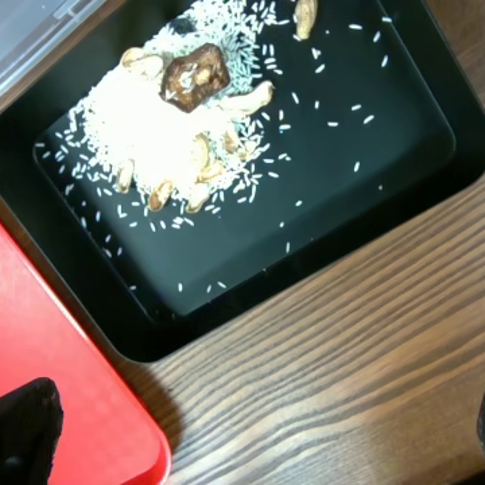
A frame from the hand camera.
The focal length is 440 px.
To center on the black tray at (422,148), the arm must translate right.
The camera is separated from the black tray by 269 mm.
